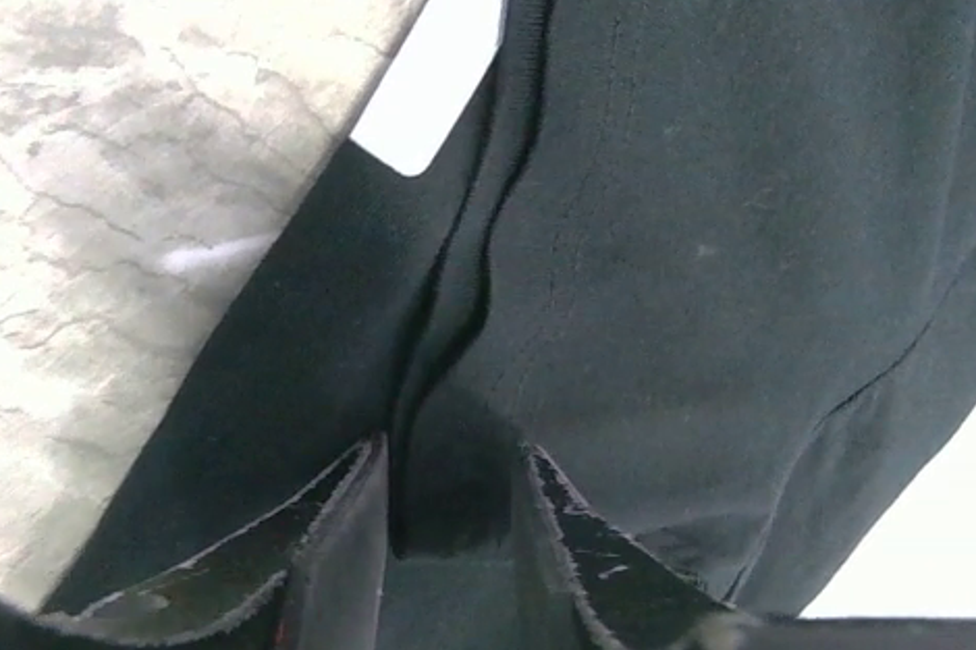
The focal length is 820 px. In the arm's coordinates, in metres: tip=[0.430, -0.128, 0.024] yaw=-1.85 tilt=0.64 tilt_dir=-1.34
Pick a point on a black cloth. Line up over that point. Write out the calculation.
Black cloth: pixel (800, 136)
Going straight down, the gripper lands at: (432, 439)
Offset right in the picture ≈ 0.077 m
Offset up in the picture ≈ 0.048 m
Picture right, in the arm's axes = (cos(yaw), sin(yaw)) = (cos(-1.85), sin(-1.85)) = (-0.276, -0.961)
Picture up, in the arm's axes = (-sin(yaw), cos(yaw)) = (0.961, -0.276)
Move = offset right × picture right + offset up × picture up = 0.077 × (-0.276, -0.961) + 0.048 × (0.961, -0.276) = (0.025, -0.087) m
Target = tip + move = (0.430, -0.128) + (0.025, -0.087) = (0.455, -0.215) m
Length of the move = √(0.025² + (-0.087)²) = 0.091 m
Lined up before the move (within 0.02 m)? 0.091 ≥ 0.02, so no
